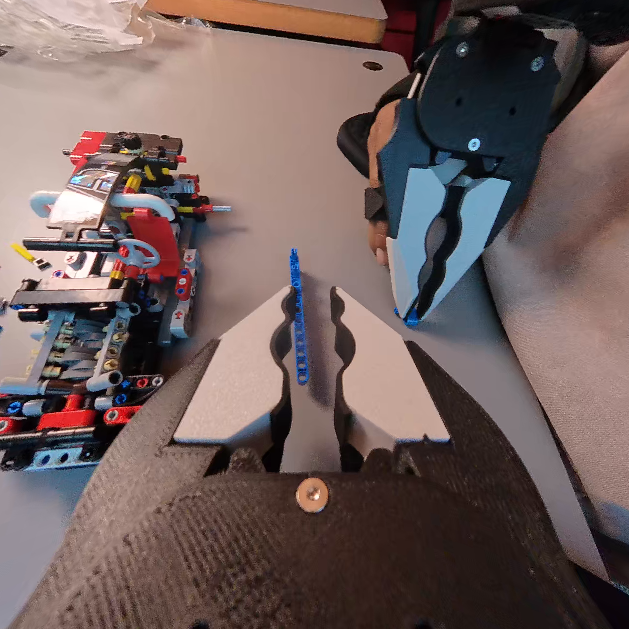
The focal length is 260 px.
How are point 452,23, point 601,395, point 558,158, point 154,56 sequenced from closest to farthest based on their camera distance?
point 452,23
point 601,395
point 558,158
point 154,56

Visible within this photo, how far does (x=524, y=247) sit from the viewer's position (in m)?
0.209

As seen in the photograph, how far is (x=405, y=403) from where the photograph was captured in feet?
0.238

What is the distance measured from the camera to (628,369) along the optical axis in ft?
0.476

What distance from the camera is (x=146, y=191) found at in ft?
0.756

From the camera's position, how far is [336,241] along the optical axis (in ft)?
0.807

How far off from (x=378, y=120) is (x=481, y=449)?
188 mm

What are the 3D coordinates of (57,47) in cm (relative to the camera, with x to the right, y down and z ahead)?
(-31.0, -32.3, 31.8)

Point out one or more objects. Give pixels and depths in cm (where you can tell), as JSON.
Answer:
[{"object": "grey worktop", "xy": [272, 136], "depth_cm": 32.0}, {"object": "blue beam", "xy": [297, 326]}, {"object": "lego model", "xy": [102, 289], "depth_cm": 14.0}]

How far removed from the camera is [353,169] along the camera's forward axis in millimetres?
303

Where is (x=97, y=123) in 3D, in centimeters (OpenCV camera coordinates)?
(-24.5, -21.7, 29.8)

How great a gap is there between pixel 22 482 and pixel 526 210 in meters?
0.376

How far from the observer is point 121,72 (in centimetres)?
36.0

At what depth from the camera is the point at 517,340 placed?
19.4 centimetres

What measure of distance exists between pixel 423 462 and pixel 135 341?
0.551ft

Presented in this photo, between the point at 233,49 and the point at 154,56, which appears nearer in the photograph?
the point at 154,56

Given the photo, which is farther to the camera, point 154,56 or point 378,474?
point 154,56

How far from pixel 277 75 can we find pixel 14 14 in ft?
0.988
